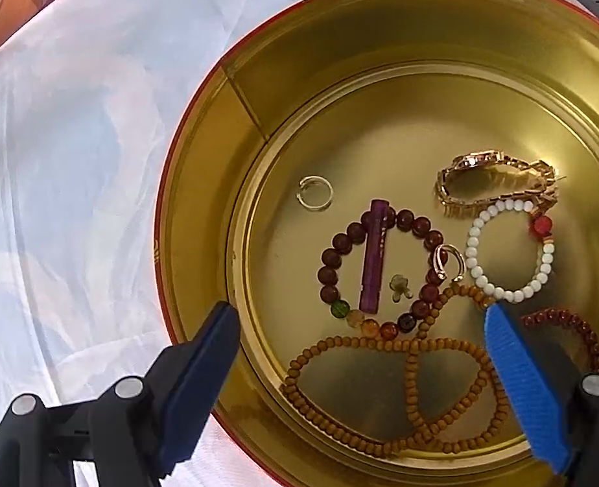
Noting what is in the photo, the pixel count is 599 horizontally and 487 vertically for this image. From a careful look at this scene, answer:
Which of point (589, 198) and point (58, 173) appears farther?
point (58, 173)

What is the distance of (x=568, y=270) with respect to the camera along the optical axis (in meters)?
0.19

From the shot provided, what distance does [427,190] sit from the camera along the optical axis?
0.725ft

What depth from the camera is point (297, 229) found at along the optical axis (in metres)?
0.23

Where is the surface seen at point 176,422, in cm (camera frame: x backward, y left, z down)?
(-7.9, 2.8, 4.0)

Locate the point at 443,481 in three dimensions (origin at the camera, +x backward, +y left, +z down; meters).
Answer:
(-0.174, -0.070, 0.129)

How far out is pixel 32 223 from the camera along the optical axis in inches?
11.10

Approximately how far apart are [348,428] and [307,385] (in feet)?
0.11

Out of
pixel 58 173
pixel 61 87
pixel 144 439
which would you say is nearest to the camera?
pixel 144 439

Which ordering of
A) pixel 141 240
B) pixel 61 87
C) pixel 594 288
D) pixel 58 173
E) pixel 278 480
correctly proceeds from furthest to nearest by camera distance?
pixel 61 87, pixel 58 173, pixel 141 240, pixel 594 288, pixel 278 480

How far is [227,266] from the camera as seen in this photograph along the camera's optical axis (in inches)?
9.04

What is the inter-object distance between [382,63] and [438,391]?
20.6cm

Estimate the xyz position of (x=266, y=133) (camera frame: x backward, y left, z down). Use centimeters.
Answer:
(-24.3, 2.2, -6.8)

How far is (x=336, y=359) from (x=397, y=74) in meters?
0.18

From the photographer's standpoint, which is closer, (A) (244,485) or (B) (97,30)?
(A) (244,485)

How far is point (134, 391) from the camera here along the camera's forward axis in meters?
0.08

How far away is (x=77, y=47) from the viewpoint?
0.33 m

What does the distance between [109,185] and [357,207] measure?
184 mm

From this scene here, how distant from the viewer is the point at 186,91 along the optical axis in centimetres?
28.1

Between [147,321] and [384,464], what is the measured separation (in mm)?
163

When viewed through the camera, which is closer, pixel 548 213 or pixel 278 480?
pixel 278 480

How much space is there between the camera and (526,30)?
0.598 feet

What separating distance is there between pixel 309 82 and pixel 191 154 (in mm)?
97
